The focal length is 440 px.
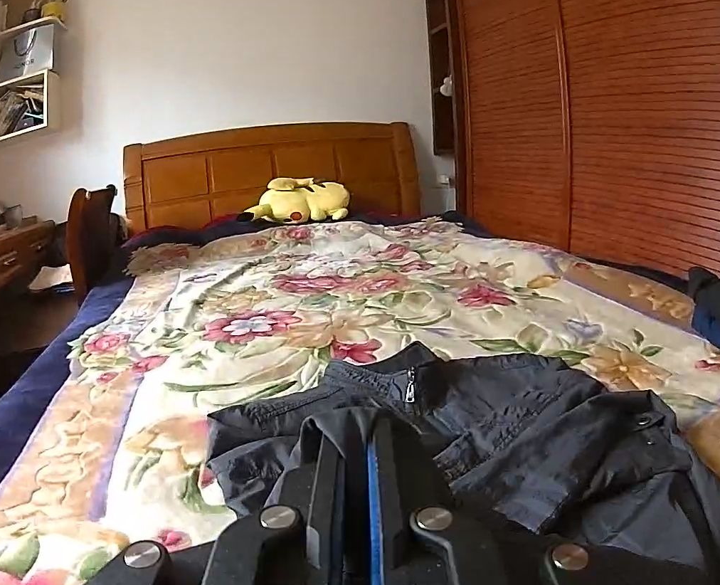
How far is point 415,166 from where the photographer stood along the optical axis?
2185mm

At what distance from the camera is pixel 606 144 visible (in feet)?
3.616

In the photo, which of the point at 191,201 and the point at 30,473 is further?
the point at 191,201

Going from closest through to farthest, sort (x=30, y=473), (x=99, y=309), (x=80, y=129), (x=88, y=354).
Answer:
(x=30, y=473) → (x=88, y=354) → (x=99, y=309) → (x=80, y=129)

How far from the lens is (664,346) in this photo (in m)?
0.654

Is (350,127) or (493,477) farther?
(350,127)

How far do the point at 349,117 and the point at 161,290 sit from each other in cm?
138.2

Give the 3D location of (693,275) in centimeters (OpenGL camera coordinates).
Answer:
(62.1, 4.6, -64.9)

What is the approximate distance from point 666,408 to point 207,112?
2.107m

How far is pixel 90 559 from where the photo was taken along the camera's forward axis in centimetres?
28.8

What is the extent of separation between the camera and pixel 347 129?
2077mm

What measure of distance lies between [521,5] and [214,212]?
1.563 meters

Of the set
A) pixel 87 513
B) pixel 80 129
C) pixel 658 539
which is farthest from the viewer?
pixel 80 129

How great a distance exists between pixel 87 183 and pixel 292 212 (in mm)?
1059

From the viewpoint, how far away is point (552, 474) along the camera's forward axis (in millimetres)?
307

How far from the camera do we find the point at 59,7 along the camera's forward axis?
4.596ft

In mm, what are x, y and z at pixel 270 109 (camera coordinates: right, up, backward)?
(-432, 900, -1994)

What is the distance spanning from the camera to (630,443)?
1.097ft

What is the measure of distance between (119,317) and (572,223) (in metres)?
1.368

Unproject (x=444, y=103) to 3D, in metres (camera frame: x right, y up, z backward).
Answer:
(0.436, 0.993, -2.128)

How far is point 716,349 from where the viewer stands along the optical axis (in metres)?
0.589

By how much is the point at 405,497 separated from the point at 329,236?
167.6cm

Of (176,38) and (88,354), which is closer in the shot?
(88,354)
